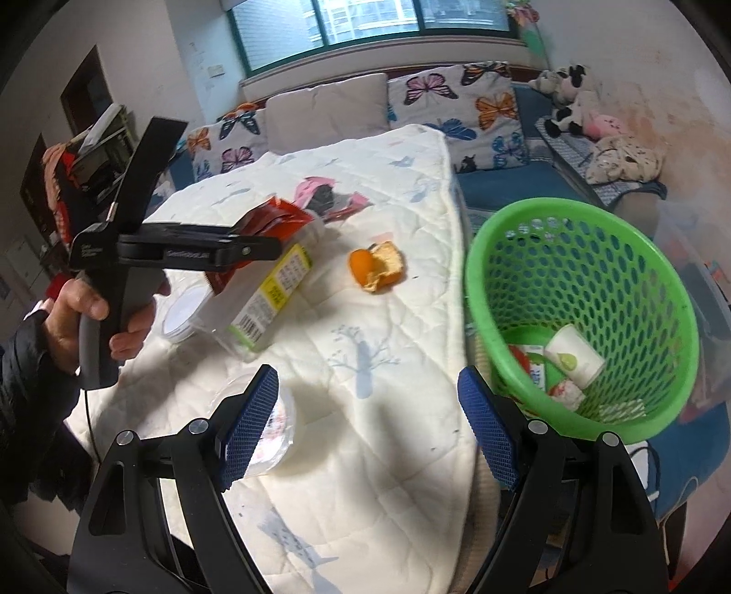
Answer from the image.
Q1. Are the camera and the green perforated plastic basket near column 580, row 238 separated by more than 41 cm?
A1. No

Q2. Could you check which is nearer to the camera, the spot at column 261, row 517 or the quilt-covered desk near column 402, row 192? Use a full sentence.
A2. For the spot at column 261, row 517 versus the quilt-covered desk near column 402, row 192, closer to the camera is the spot at column 261, row 517.

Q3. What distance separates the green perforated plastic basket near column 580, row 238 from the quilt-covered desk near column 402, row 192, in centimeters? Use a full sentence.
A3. The green perforated plastic basket near column 580, row 238 and the quilt-covered desk near column 402, row 192 are 24.0 cm apart.

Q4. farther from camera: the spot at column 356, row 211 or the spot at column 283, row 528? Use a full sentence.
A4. As for the spot at column 356, row 211 and the spot at column 283, row 528, the farther away is the spot at column 356, row 211.

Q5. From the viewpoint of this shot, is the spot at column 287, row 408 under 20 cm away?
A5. Yes

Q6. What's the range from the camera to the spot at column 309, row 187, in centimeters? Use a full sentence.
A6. The range from the camera to the spot at column 309, row 187 is 32.8 cm.

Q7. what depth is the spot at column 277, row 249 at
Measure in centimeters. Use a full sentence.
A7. Along the camera's viewing axis, the spot at column 277, row 249 is 21.3 cm out.

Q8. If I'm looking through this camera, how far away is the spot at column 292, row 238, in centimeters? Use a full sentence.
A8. From the lens, the spot at column 292, row 238 is about 24.2 cm away.

